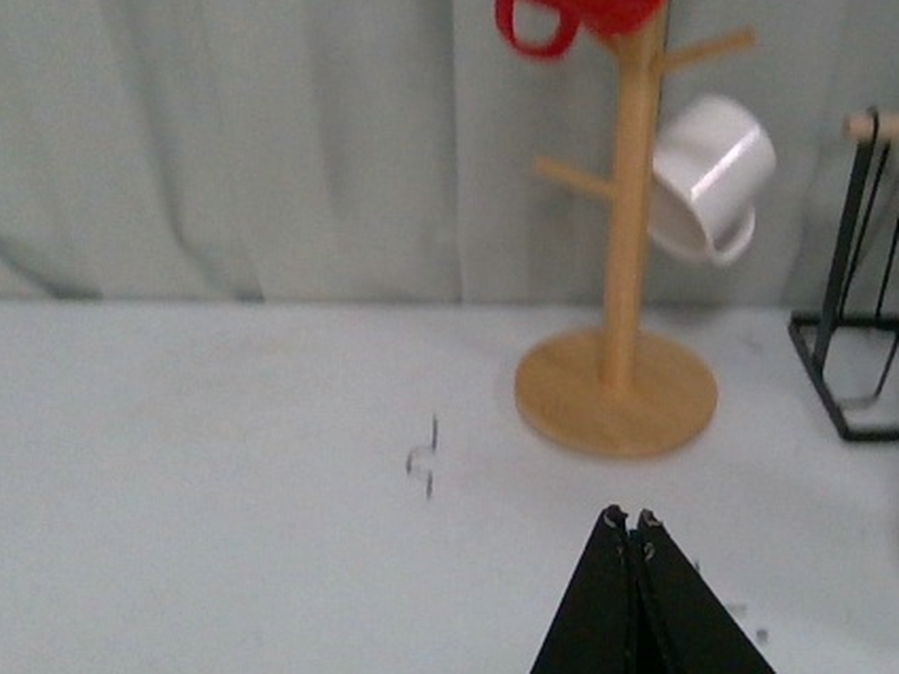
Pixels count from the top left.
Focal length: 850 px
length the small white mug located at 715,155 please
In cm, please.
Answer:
About 9.5 centimetres
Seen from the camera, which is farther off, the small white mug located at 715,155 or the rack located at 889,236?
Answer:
The rack
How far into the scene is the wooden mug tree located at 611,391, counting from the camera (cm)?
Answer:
About 51.9 centimetres
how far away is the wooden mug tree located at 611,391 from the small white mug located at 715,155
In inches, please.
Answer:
About 6.0 inches
